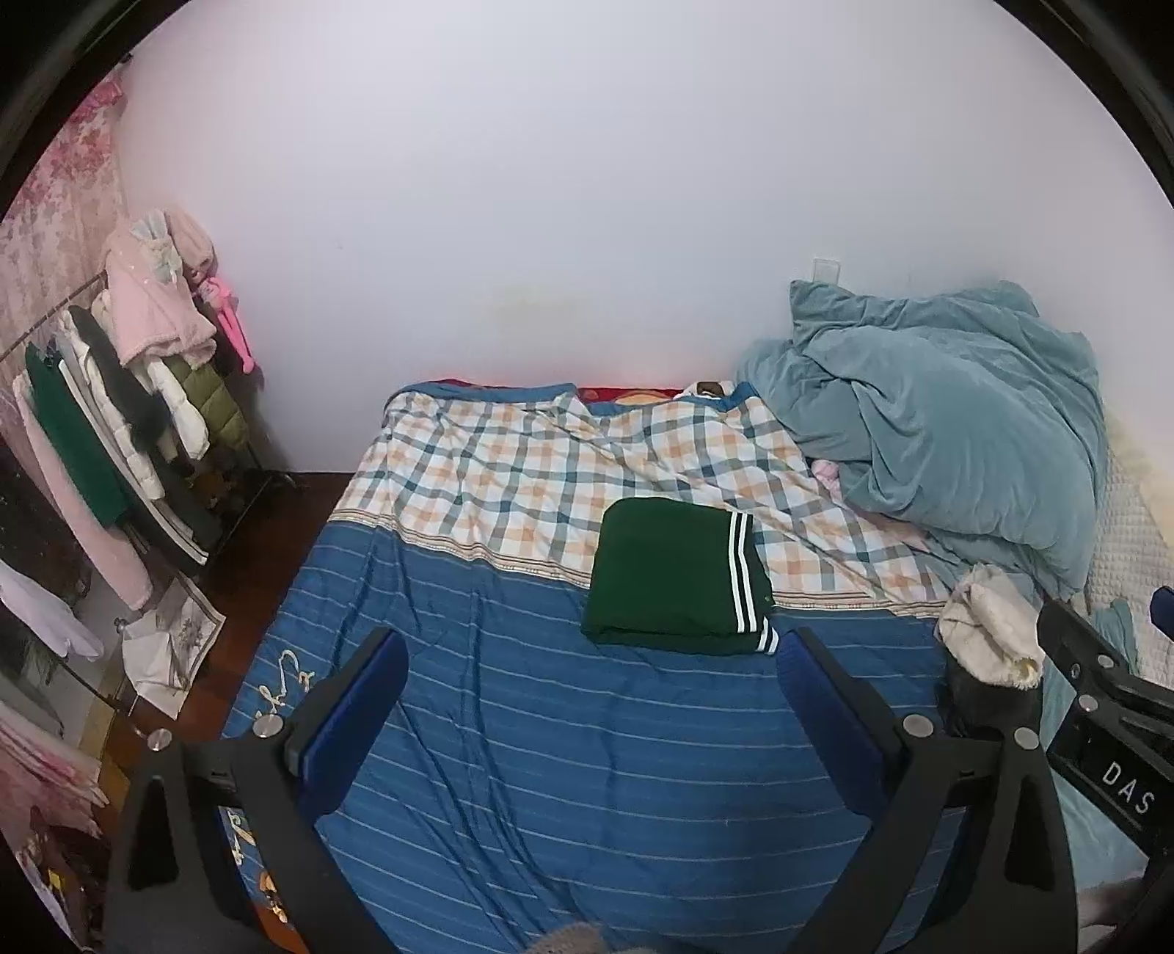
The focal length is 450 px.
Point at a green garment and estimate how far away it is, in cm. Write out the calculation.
Location: (672, 577)
Edges: (593, 565), (771, 587)
Size in the image = √((771 − 593)² + (587 − 565)²) = 179 px
Real size ≈ 33.1 cm
Distance = focal length × real size ÷ size in the image = 450 × 33.1 ÷ 179 = 83.2 cm
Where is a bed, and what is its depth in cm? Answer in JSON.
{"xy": [588, 771], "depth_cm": 57.8}
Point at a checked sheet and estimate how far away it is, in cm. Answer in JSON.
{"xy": [529, 470], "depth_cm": 103.3}
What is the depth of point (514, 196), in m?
0.90
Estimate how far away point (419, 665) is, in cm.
70.4
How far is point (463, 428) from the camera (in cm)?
114.4
